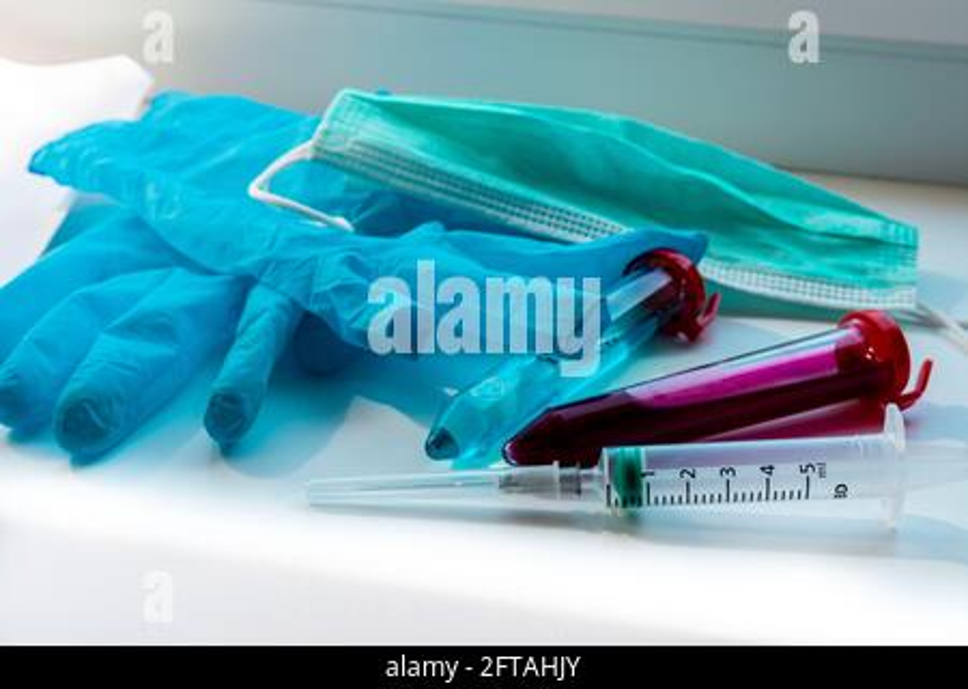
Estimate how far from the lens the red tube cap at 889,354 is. 18.9 inches
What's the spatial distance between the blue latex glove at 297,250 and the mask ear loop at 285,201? 1.2 inches
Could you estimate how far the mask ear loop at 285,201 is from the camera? 20.8 inches
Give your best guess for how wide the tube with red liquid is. 0.6 inches
